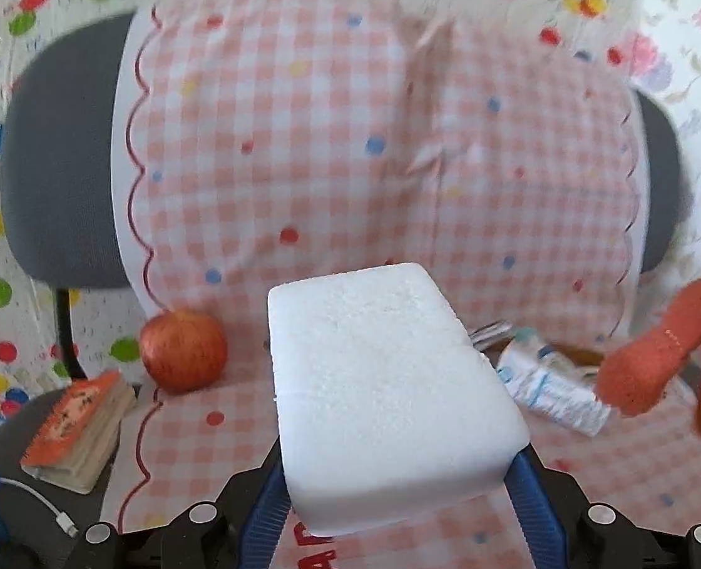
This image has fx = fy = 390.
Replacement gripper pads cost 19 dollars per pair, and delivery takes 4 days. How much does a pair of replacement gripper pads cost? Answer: A pair of replacement gripper pads costs 19 dollars.
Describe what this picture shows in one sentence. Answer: A gripper holds a white block in front of a cloth-covered chair, with a red apple, a small orange-covered book and a few other items lying around.
How far is the point at (312, 374) from me, looking through this camera? Use cm. Answer: 11.2 cm, roughly.
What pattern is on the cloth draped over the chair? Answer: Pink-and-white checks with coloured dots
Which of the white foam block located at (384, 389) and the crumpled white-and-blue wrapper located at (552, 392) is at the front, depth-wise? Answer: The white foam block, it seems.
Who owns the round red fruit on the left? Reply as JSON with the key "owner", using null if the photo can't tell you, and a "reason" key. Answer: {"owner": null, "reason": "The photo does not show who owns it."}
